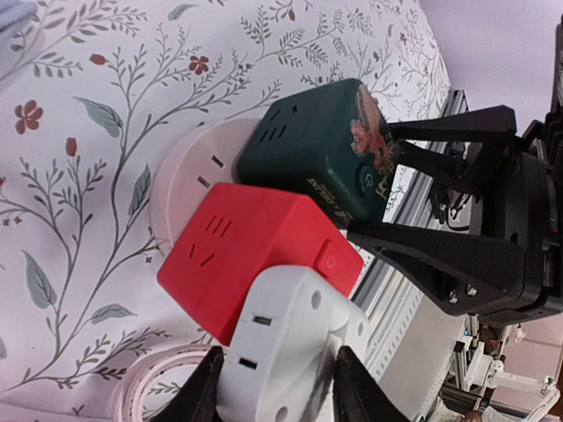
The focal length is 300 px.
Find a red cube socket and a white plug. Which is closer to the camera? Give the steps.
Red cube socket: at (244, 230), depth ≈ 10.7 cm
White plug: at (296, 321), depth ≈ 7.7 cm
Comparison: 7.7 < 10.7
Closer to the camera: white plug
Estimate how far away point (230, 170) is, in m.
0.150
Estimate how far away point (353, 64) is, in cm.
26.6
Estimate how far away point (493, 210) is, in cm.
13.8
